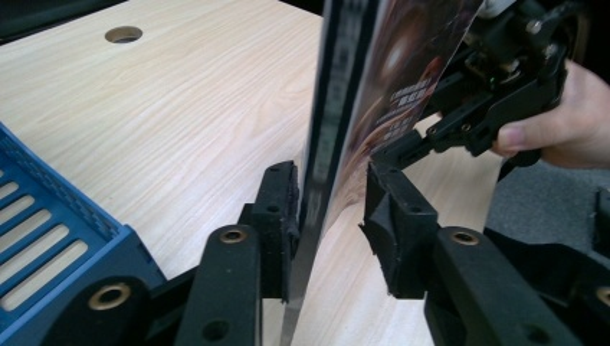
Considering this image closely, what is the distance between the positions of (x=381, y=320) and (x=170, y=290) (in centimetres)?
20.4

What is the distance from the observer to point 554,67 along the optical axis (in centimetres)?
19.0

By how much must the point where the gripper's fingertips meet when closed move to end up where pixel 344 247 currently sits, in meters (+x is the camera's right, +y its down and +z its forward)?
(0.024, 0.055, 0.152)

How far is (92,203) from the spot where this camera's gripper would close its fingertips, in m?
0.14

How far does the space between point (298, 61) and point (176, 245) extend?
30.1cm

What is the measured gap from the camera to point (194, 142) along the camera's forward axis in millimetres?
327

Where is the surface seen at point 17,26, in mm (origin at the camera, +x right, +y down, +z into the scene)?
(-766, -390, 830)

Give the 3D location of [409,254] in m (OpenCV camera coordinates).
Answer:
(0.026, 0.020, 0.078)

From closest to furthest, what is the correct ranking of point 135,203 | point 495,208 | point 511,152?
point 511,152 < point 135,203 < point 495,208

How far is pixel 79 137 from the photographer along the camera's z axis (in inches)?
12.45

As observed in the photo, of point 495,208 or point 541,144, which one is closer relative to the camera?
point 541,144

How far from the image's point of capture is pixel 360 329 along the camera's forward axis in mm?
225

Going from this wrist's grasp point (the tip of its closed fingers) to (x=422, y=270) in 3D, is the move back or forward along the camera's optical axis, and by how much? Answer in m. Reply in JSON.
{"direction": "back", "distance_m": 0.035}

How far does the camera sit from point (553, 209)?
1097 mm

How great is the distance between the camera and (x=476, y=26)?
0.641 feet

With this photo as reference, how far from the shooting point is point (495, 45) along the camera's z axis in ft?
0.64

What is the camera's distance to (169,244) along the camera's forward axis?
25.3 cm

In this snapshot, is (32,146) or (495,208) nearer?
(32,146)

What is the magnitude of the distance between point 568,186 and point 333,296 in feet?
4.44

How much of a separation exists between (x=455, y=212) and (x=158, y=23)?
1.590ft

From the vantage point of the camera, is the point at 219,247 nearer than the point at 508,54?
Yes

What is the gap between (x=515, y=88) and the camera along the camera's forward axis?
198mm

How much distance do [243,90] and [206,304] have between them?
363 millimetres

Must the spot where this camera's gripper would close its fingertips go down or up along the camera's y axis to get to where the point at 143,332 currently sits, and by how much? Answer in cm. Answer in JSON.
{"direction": "down", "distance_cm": 2.2}

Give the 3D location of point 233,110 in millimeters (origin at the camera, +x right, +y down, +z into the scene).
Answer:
(-83, -73, 363)

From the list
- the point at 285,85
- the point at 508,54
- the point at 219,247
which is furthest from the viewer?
the point at 285,85

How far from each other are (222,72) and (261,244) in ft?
1.23
